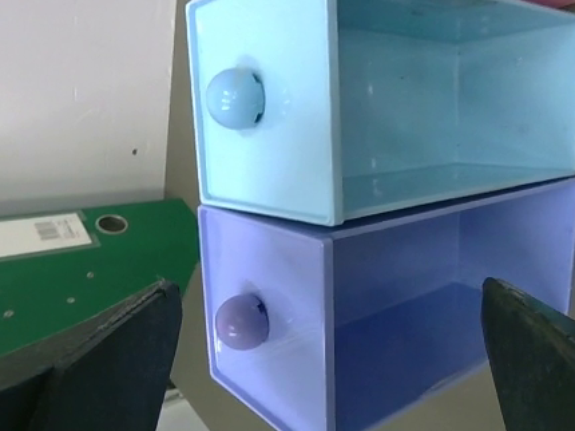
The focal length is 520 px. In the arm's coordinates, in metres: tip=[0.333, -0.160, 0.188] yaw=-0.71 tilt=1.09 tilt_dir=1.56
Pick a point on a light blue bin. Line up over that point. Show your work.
Light blue bin: at (364, 87)
Where the gripper would land: (335, 291)
Offset right in the image ≈ -0.077 m, ignoring height (the point only appears right of the landing spot because of the viewpoint)
Offset up in the image ≈ 0.071 m
Image right, in the arm's axes = (cos(yaw), sin(yaw)) = (cos(-0.71), sin(-0.71)) = (0.758, -0.652)
Image up, in the arm's axes = (-sin(yaw), cos(yaw)) = (0.652, 0.758)
Move = offset right × image right + offset up × image up = -0.077 × (0.758, -0.652) + 0.071 × (0.652, 0.758) = (-0.012, 0.104) m
Target = tip + move = (0.333, -0.160) + (-0.012, 0.104) = (0.321, -0.056) m
Length of the move = √((-0.012)² + 0.104²) = 0.105 m
Lined up already (within 0.02 m)? 0.105 ≥ 0.02, so no
